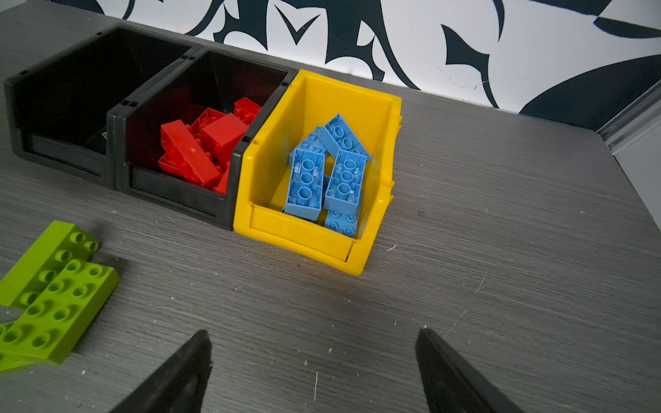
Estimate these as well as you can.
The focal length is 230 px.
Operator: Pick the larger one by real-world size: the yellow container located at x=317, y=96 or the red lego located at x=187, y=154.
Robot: yellow container
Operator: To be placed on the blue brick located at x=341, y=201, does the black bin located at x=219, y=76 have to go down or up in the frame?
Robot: down
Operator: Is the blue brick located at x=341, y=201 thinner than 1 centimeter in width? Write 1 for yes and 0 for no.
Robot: 0
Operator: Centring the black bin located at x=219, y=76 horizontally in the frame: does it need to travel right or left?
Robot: right
